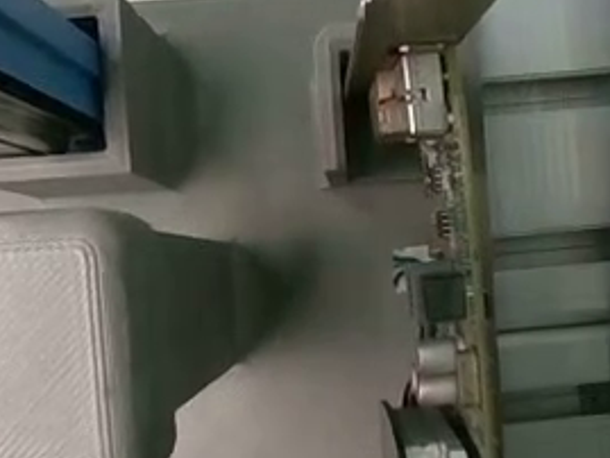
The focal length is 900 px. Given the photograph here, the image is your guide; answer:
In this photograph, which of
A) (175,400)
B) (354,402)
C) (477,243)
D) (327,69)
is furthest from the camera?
(354,402)

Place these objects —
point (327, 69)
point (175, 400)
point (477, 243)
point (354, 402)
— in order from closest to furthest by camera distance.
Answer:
point (175, 400) → point (477, 243) → point (327, 69) → point (354, 402)

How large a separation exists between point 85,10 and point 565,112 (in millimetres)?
118

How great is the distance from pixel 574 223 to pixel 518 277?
0.79 inches

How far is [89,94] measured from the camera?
0.607 feet

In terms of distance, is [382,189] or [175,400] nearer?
[175,400]

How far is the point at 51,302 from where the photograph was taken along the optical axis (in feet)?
0.280

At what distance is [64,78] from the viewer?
0.172 meters

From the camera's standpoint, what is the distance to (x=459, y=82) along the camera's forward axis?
144 millimetres

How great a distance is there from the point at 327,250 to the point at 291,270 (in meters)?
0.010

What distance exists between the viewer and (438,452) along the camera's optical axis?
15.0cm

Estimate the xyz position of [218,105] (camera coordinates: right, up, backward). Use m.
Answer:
(-0.021, 0.031, -0.229)

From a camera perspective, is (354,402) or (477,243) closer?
(477,243)

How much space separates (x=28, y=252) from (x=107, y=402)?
0.62 inches

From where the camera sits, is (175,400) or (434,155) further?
(434,155)

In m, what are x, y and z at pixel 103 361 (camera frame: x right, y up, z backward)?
(-0.019, -0.013, -0.085)

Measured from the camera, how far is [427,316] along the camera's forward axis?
0.506 ft

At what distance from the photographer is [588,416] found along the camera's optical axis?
0.223m

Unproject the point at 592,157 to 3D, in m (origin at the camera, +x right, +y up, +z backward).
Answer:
(0.074, 0.018, -0.224)

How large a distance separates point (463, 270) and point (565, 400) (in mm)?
95

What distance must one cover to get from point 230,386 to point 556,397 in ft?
0.275

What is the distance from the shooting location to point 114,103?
0.622 ft

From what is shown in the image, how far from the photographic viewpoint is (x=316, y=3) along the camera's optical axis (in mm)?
228
